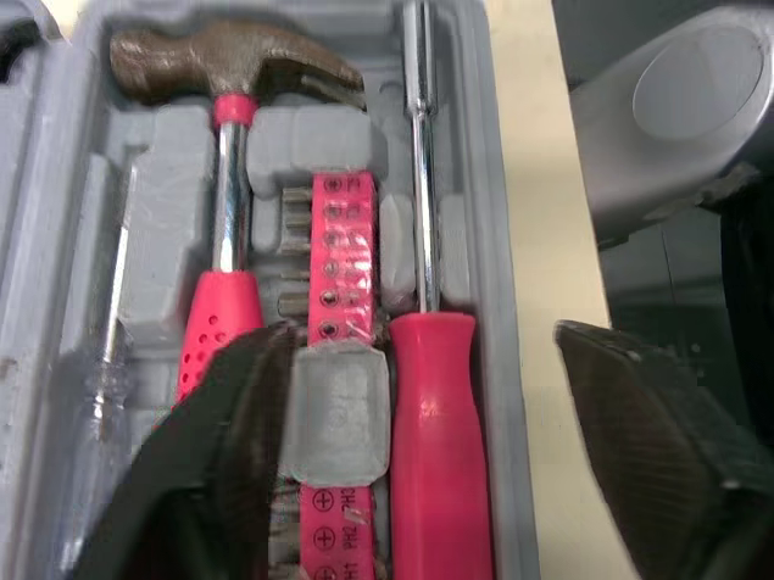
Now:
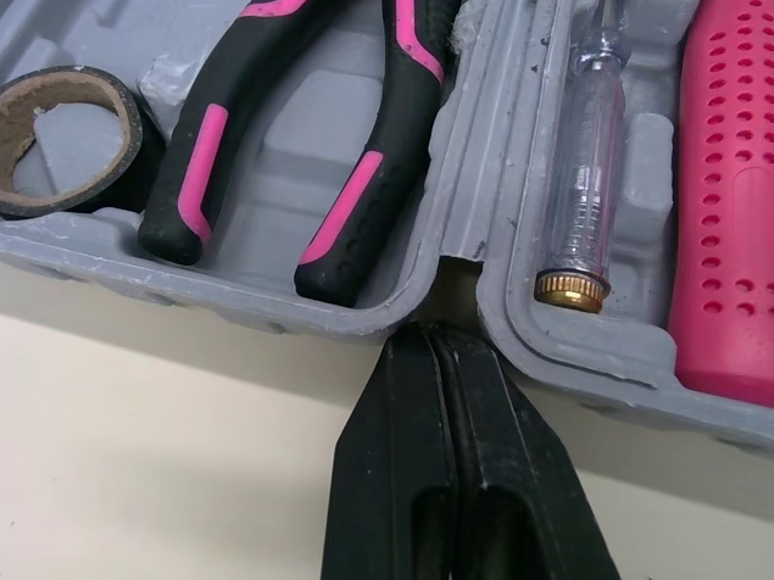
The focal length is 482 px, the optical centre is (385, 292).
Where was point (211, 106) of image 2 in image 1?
out of view
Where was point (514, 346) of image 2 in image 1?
out of view
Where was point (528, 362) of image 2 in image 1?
out of view
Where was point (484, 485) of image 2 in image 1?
out of view
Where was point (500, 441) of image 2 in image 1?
on the gripper
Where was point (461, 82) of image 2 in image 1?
out of view
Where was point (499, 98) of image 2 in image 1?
out of view
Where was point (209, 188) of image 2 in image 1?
out of view
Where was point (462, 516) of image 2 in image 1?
out of view
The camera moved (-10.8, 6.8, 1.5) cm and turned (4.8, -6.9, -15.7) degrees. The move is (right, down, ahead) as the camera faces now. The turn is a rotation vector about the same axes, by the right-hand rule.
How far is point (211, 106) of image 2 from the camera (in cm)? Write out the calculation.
Match in image 1: out of view, so can't triangulate
Depth ≈ 9.7 cm
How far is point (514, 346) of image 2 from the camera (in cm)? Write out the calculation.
Match in image 1: out of view, so can't triangulate
Depth ≈ 7.7 cm
